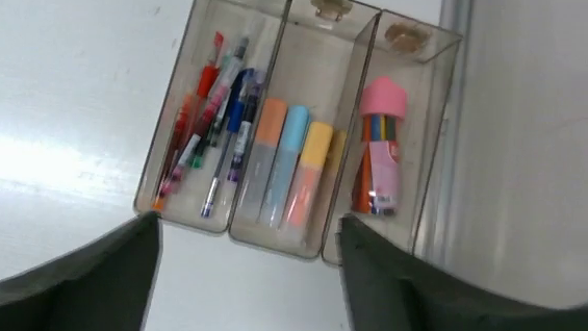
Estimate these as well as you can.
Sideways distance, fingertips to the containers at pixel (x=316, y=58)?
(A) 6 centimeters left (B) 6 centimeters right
(B) 6 centimeters right
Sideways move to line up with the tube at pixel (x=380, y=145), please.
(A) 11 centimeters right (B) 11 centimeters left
(A) 11 centimeters right
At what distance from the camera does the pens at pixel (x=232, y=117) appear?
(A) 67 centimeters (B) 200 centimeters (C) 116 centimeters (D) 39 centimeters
(D) 39 centimeters
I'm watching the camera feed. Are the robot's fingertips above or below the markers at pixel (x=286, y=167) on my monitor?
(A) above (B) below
(B) below
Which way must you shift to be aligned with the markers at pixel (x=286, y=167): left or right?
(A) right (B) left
(A) right
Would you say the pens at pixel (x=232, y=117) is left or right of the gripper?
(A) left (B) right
(A) left
